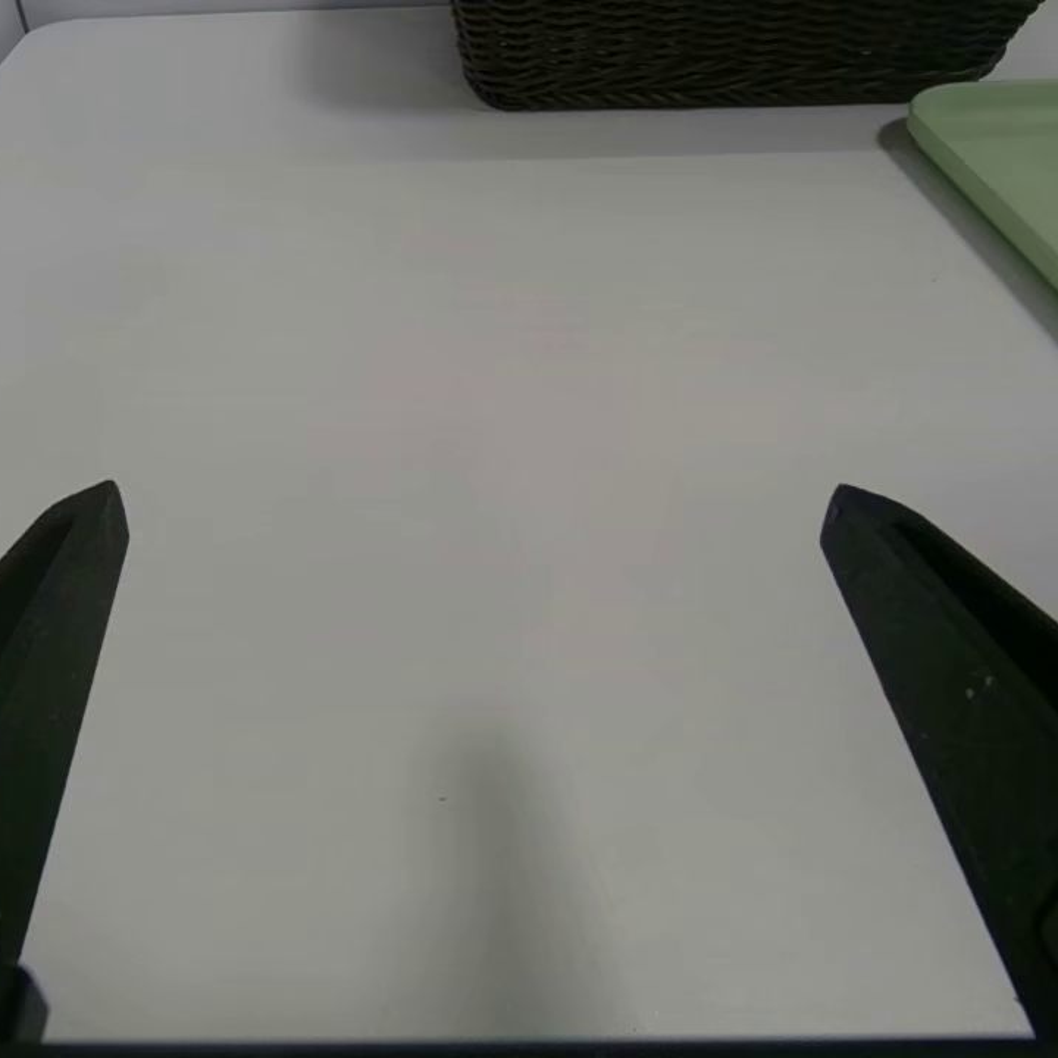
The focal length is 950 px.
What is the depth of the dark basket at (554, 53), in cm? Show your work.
Physical size: about 23.4 cm
Edge pixels: (462, 55), (1001, 55)
Apparent size = 1001 - 462 = 539 px
Distance from the camera = focal length * physical size / apparent size = 950 * 23.4 / 539 = 41.2 cm
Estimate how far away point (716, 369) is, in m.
0.289
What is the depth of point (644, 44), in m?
0.404
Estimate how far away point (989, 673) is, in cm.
8.8
